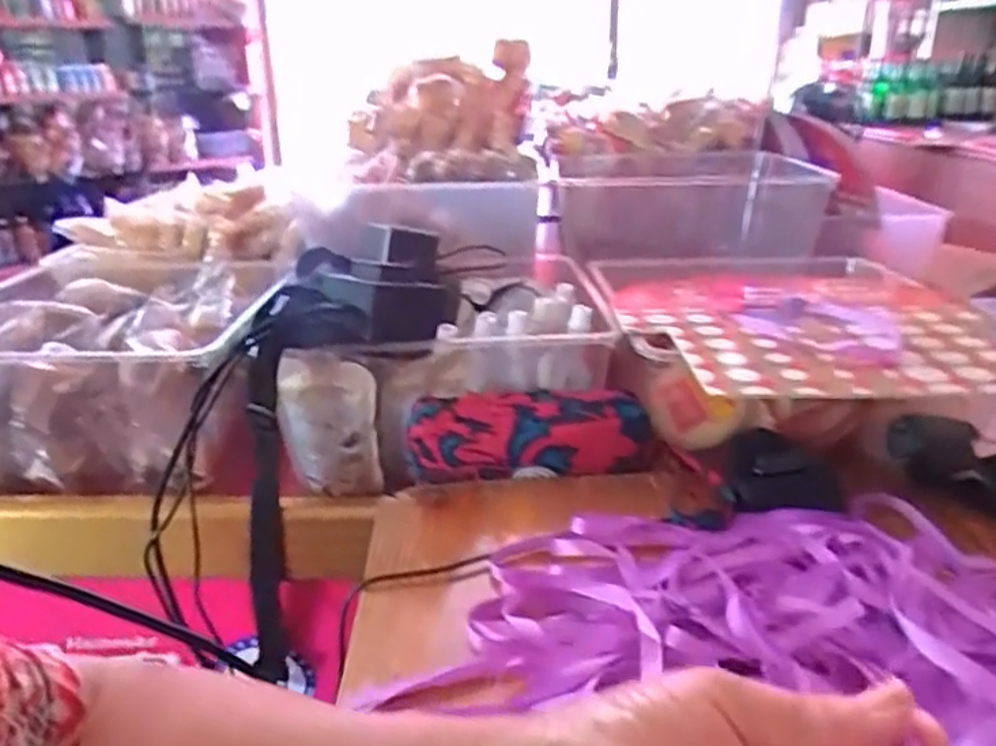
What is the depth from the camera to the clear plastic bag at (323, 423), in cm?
63.0
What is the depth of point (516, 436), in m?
0.564
